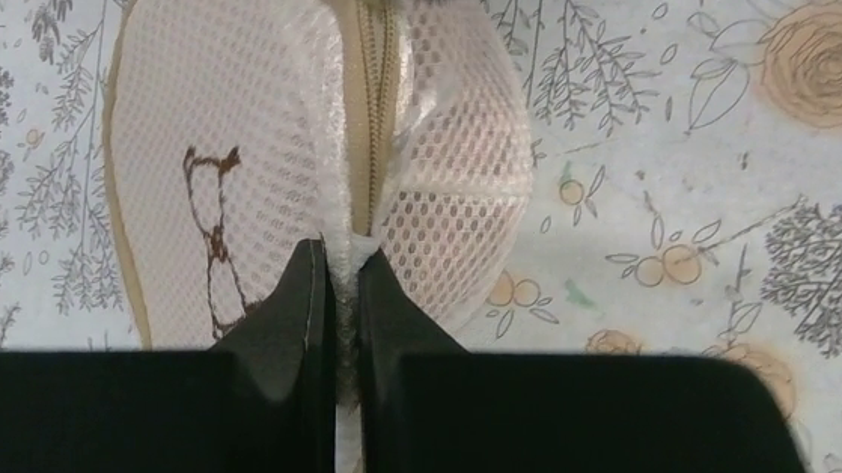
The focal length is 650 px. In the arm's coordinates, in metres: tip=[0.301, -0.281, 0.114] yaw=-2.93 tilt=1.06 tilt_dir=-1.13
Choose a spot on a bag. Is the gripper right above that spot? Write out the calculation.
Bag: at (314, 107)
Spot straight below the gripper: (454, 252)
Gap right in the picture: about 0.001 m
Gap up in the picture: about 0.028 m
Picture right, in the arm's axes = (cos(yaw), sin(yaw)) = (cos(-2.93), sin(-2.93)) = (-0.978, -0.210)
Picture up, in the arm's axes = (-sin(yaw), cos(yaw)) = (0.210, -0.978)
Move = gap right * picture right + gap up * picture up = 0.001 * (-0.978, -0.210) + 0.028 * (0.210, -0.978) = (0.005, -0.028) m
Target = tip + move = (0.301, -0.281) + (0.005, -0.028) = (0.306, -0.309) m
Distance to move = sqrt(0.005^2 + (-0.028)^2) = 0.028 m
Lined up (within 0.02 m)? 0.028 >= 0.02, so no
